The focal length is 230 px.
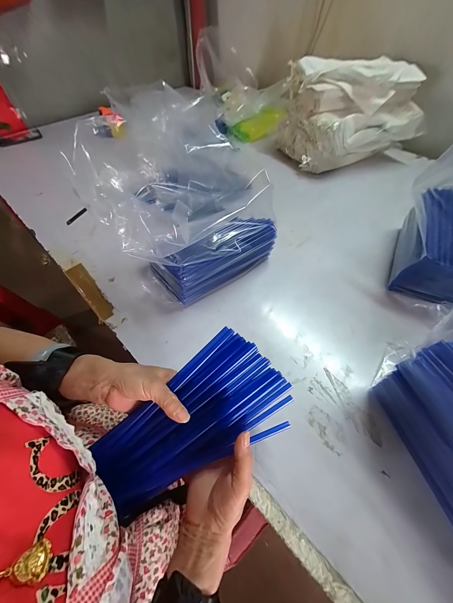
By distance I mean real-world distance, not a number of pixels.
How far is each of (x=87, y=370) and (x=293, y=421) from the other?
1.035 feet

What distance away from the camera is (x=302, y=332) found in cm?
45.4

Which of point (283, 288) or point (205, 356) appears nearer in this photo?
point (205, 356)

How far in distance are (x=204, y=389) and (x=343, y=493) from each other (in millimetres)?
242

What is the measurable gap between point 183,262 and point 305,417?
0.333 metres

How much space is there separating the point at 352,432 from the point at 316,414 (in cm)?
5.6

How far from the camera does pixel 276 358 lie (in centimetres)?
43.1

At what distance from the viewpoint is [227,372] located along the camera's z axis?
12.20 inches

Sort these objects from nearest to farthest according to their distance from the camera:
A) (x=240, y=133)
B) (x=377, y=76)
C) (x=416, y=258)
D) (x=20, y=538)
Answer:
(x=20, y=538)
(x=416, y=258)
(x=377, y=76)
(x=240, y=133)

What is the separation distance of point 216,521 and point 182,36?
2.064 meters

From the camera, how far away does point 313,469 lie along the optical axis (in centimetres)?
33.5

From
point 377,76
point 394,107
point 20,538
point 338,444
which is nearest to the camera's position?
point 20,538

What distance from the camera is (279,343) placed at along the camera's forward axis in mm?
445

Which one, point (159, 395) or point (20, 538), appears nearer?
point (20, 538)

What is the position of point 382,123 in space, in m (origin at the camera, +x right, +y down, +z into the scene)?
(0.488, -0.557, 0.718)

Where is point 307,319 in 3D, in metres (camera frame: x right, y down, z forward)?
(0.168, 0.038, 0.472)

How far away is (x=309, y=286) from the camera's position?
52.0 cm

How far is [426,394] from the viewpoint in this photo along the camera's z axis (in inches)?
11.03

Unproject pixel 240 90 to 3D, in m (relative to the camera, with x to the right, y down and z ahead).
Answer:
(0.057, -0.863, 0.937)

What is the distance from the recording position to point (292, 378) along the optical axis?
1.336 ft

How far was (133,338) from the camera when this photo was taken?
1.482 ft

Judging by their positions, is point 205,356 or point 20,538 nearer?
point 20,538

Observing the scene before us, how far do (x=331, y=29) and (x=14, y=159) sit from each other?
4.886 ft
